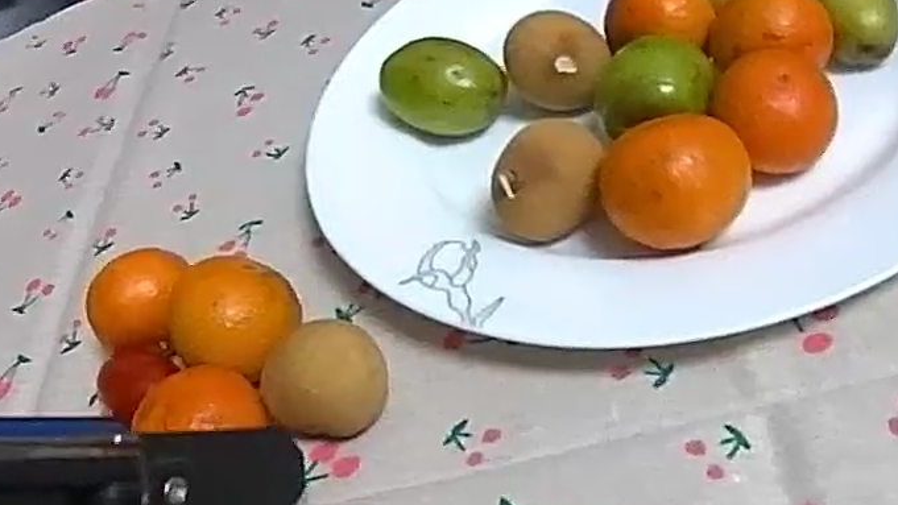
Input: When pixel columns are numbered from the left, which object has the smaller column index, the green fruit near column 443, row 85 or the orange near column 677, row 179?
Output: the green fruit
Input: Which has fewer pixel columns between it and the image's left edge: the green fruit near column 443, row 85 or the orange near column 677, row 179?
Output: the green fruit
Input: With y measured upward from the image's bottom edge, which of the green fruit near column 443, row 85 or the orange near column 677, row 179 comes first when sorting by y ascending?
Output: the orange
